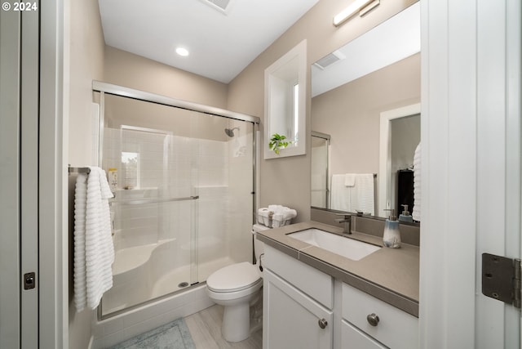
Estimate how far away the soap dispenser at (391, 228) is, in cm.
93.9
